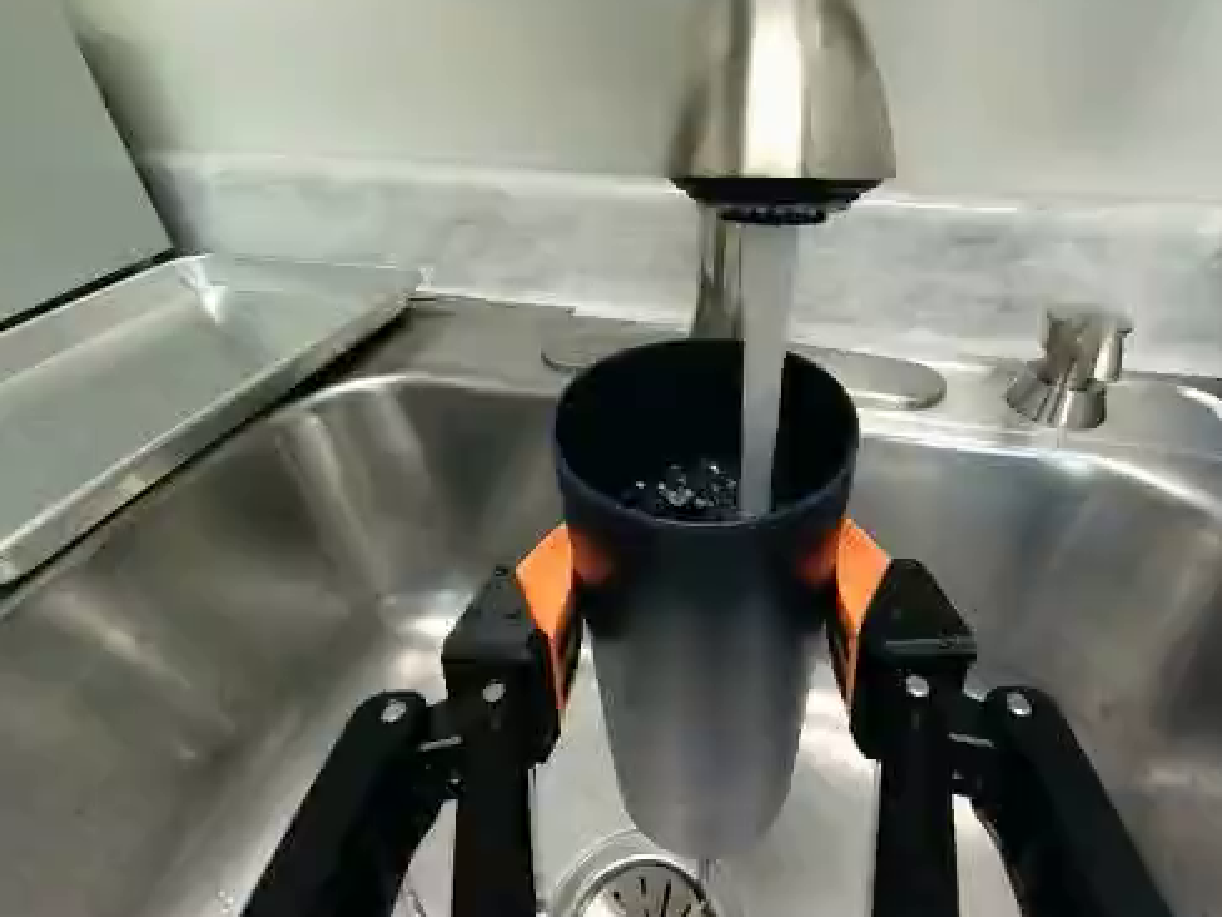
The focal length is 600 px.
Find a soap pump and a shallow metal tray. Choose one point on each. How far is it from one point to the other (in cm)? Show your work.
Soap pump: pixel (1067, 364), depth ≈ 33.0 cm
Shallow metal tray: pixel (113, 404), depth ≈ 36.9 cm
Offset across the image ≈ 57.0 cm
Depth offset = 36.9 - 33.0 = 3.9 cm
Straight-line distance = √(offset across the image² + depth offset²) = √(57.0² + 3.9²) = 57.1 cm
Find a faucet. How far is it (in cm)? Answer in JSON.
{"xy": [782, 81], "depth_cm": 12.0}
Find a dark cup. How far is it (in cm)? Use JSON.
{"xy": [699, 672], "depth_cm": 13.1}
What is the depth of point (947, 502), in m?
0.35
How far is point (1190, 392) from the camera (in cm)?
36.7
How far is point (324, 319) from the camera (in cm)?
44.6
